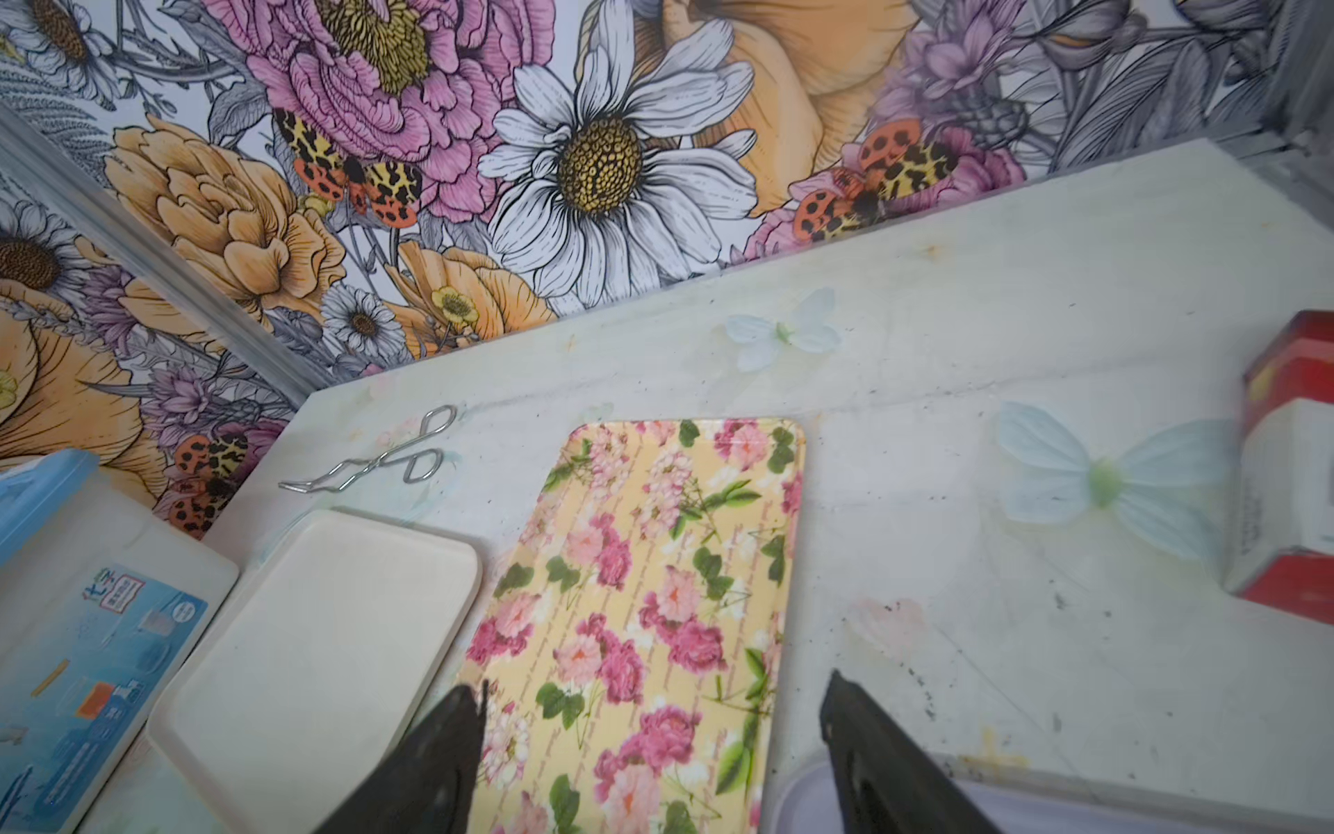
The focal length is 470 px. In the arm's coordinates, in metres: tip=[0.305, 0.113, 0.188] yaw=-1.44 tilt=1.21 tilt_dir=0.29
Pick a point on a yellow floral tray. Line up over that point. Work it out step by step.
Yellow floral tray: at (627, 644)
Going straight down, the gripper lands at: (802, 801)
Gap right in the image ≈ -0.096 m
Gap up in the image ≈ 0.078 m
Image right, in the arm's axes = (cos(yaw), sin(yaw)) = (cos(-1.44), sin(-1.44)) = (0.130, -0.991)
Image up, in the arm's axes = (-sin(yaw), cos(yaw)) = (0.991, 0.130)
Move = gap right × image right + gap up × image up = -0.096 × (0.130, -0.991) + 0.078 × (0.991, 0.130) = (0.065, 0.105) m
Target = tip + move = (0.305, 0.113) + (0.065, 0.105) = (0.370, 0.218) m
Distance to move = √(0.065² + 0.105²) = 0.123 m
Lined up to begin with (within 0.02 m)? 0.123 ≥ 0.02, so no
